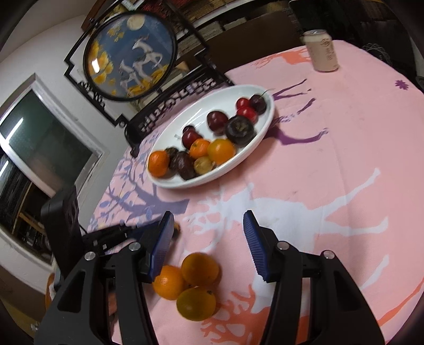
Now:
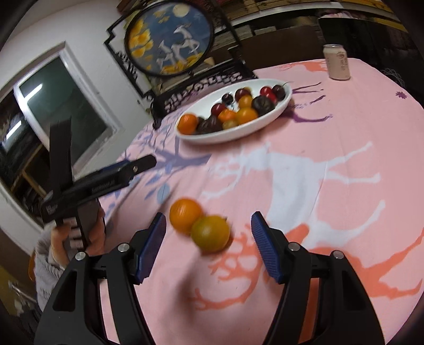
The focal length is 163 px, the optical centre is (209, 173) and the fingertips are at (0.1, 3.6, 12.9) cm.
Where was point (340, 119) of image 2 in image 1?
[337, 132]
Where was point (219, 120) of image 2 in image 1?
[191, 157]
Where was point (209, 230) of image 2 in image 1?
[192, 308]
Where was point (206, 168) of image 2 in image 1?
[186, 218]
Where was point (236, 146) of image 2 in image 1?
[215, 188]
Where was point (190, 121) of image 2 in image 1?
[160, 161]
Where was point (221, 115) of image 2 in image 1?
[193, 148]
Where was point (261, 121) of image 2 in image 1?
[240, 156]
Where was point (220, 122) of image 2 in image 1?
[192, 160]
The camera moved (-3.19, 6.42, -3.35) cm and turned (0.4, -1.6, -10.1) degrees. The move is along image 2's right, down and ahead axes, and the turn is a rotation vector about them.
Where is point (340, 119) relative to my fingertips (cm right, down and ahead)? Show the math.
Same point in image 1: (337, 132)
Lens distortion: too large to triangulate
Estimated depth: about 17.8 cm
Right of the camera: about 19.9 cm
Down from the camera: about -8.2 cm
Offset = (right, down, depth) - fingertips = (19.9, -8.2, 17.8) - (0.1, 3.6, 12.9) = (19.8, -11.8, 4.9) cm
Between the fingers? no
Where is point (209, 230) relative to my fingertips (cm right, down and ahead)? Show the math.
Same point in image 1: (192, 308)
Lens distortion: too large to triangulate
Estimated depth: about 13.8 cm
Right of the camera: about 0.0 cm
Down from the camera: about 5.0 cm
Offset = (right, down, depth) - fingertips = (0.0, 5.0, 13.8) - (0.1, 3.6, 12.9) = (-0.1, 1.4, 0.9) cm
Between the fingers? maybe
